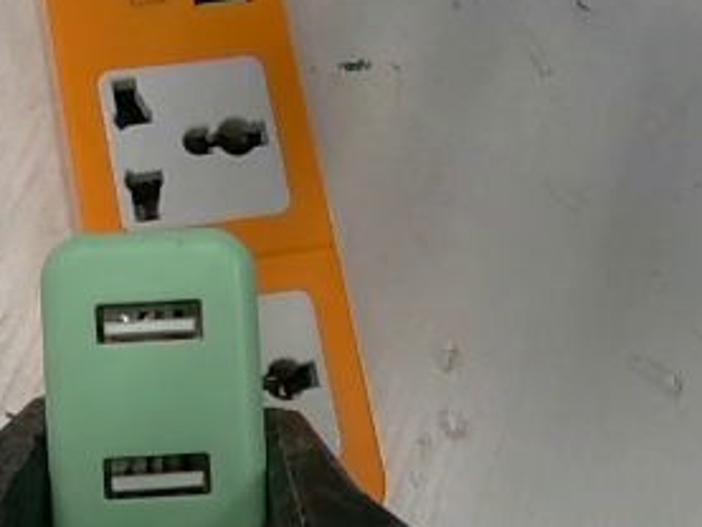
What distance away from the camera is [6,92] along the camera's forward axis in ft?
0.722

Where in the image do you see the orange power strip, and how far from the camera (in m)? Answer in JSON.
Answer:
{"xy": [188, 133], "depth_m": 0.199}

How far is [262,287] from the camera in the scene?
19.2cm

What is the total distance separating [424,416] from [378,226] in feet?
0.148

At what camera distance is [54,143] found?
0.722ft

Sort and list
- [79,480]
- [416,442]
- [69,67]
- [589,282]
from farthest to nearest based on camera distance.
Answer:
[589,282], [416,442], [69,67], [79,480]

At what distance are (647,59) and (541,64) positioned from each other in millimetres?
30

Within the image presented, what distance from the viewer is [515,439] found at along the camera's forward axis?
233mm

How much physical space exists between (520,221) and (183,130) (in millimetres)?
91

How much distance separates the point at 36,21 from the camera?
22.6cm

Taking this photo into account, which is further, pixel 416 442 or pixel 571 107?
pixel 571 107

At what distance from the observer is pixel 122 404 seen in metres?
0.113

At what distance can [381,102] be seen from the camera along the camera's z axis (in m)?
0.245

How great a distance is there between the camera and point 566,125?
25.8 cm

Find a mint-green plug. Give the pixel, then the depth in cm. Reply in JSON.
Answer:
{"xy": [150, 399], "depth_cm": 11.3}

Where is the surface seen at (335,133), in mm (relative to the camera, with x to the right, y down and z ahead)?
(-4, -31, 240)

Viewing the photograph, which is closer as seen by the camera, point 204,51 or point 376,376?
point 204,51

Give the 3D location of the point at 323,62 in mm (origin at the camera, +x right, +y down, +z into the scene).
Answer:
(-7, -48, 244)

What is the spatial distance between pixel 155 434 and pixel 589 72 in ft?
0.605
